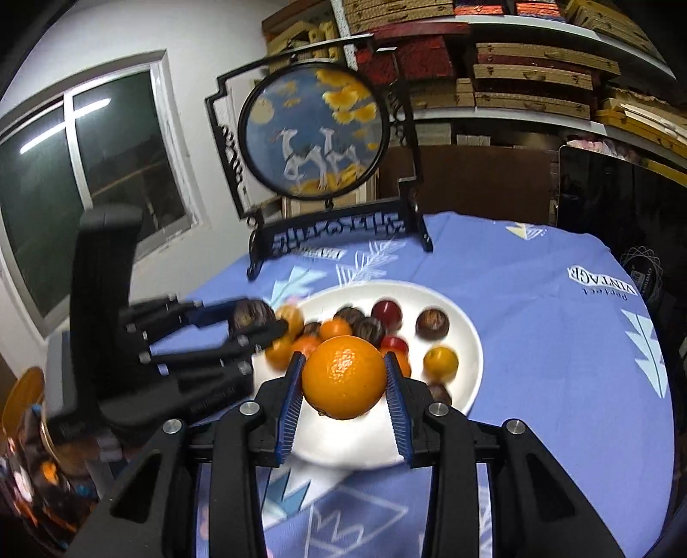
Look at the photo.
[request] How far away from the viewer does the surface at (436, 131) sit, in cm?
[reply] 100.9 cm
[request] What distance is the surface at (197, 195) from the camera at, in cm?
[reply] 121.0 cm
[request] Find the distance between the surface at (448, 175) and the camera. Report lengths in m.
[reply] 1.042 m
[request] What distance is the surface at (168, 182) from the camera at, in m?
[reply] 1.121 m
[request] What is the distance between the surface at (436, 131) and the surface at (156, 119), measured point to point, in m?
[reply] 1.454 m
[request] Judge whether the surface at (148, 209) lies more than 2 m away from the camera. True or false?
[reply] false
